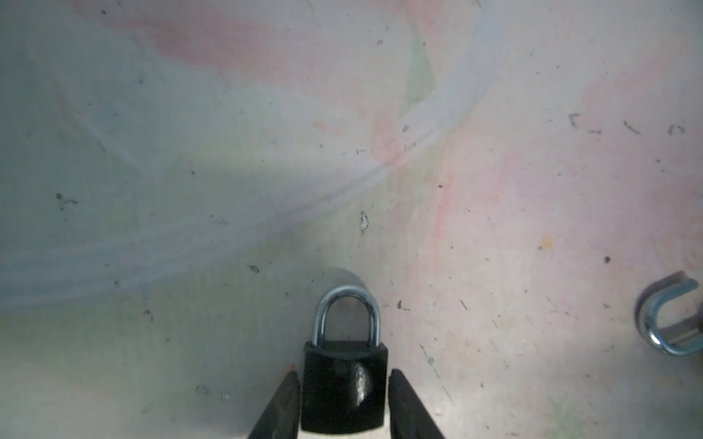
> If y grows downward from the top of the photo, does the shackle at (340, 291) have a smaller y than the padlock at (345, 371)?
yes
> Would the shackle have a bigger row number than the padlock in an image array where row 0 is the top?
no
